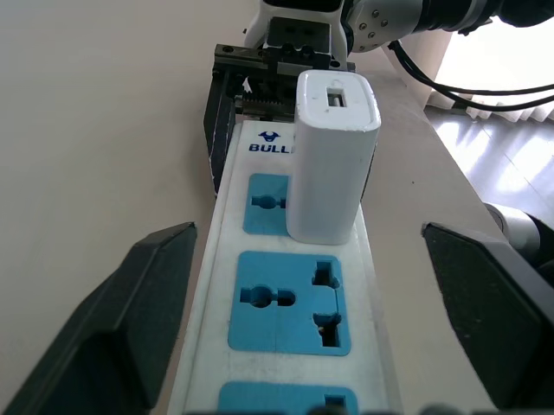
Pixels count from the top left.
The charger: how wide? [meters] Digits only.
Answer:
0.020
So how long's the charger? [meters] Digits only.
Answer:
0.052
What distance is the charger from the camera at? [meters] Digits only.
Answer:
0.087
